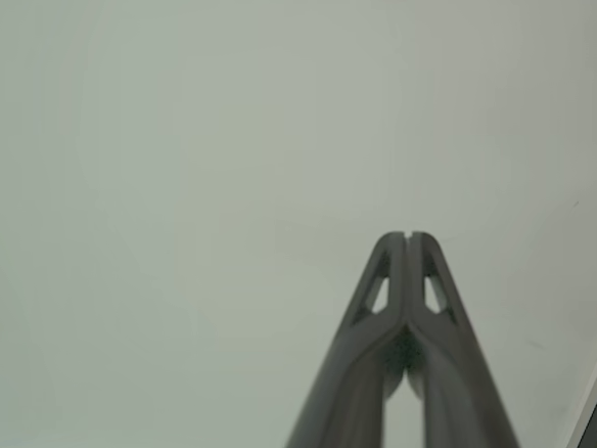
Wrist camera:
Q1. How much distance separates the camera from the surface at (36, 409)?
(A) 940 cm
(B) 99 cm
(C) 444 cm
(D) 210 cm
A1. (B)

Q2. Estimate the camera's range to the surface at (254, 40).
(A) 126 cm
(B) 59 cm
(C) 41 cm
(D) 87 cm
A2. (B)

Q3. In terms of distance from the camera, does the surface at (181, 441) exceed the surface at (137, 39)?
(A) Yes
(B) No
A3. (A)

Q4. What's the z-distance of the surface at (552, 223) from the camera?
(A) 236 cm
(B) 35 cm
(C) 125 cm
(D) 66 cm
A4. (D)

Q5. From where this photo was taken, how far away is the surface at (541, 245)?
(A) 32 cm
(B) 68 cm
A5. (B)

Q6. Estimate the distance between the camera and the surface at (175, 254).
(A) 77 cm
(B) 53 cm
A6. (A)

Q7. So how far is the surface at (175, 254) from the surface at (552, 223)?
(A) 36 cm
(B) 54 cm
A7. (B)

